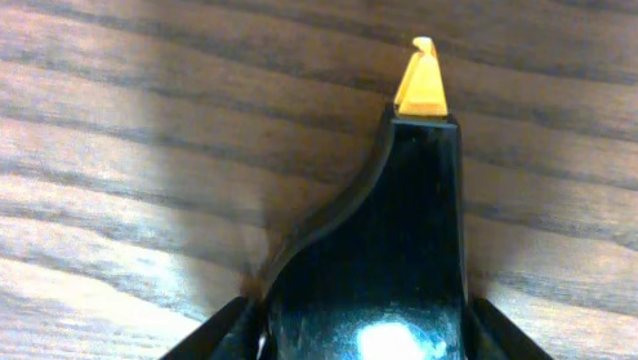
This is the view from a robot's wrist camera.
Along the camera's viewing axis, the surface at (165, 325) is 0.100 m out.
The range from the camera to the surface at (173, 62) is 0.075 m.
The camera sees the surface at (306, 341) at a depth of 0.077 m.
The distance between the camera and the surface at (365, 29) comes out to 0.070 m.
